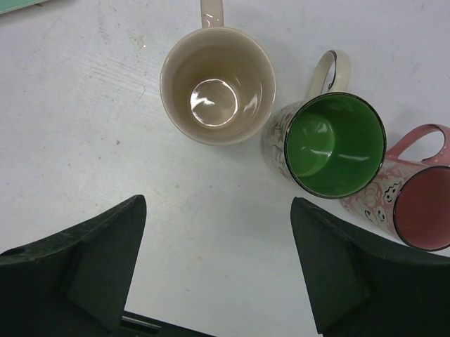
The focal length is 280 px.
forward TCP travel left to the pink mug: 7.2 cm
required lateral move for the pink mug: right
